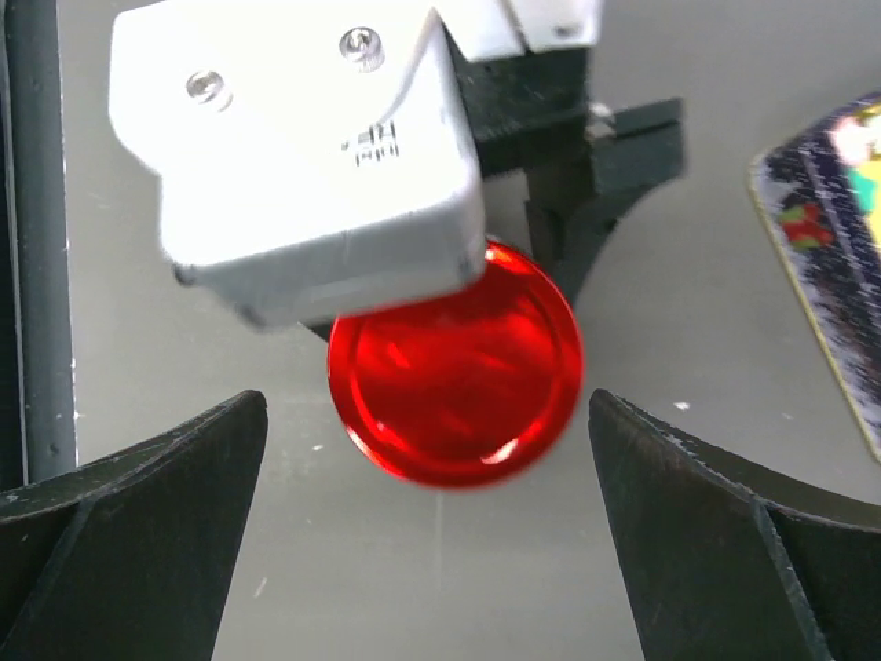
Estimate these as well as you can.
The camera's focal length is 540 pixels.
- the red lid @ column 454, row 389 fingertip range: 0.017 meters
